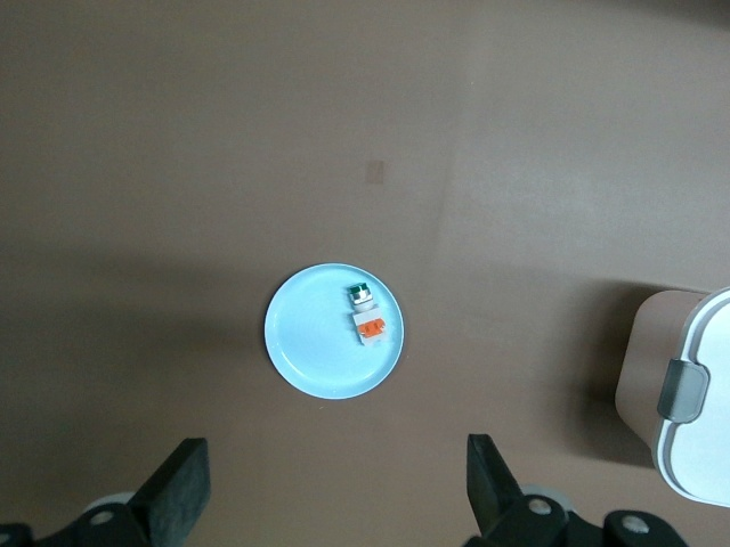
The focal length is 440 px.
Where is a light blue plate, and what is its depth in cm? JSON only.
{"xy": [317, 352], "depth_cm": 60.1}
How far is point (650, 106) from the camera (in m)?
0.564
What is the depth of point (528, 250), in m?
0.586
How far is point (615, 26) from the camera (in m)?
0.551
